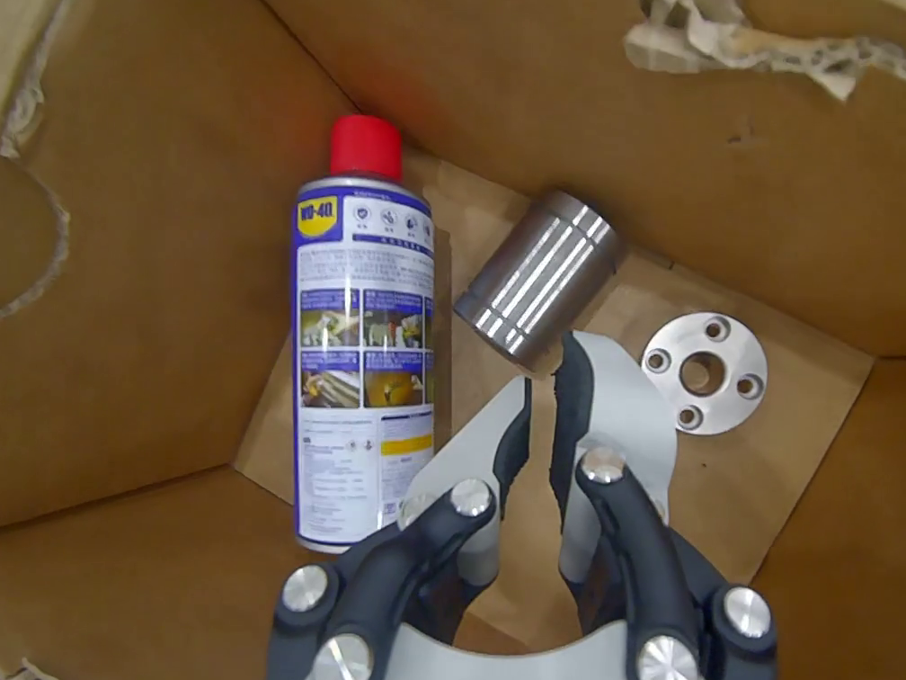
If x increases rightward in the image, is the image x of the short shiny metal cylinder at pixel 540,286 minus the image x of the red cap at pixel 367,147 positive or negative?

positive

Dragging the mouse pointer from the red cap at pixel 367,147 to the short shiny metal cylinder at pixel 540,286 in this image, which way would it move, right or left?

right

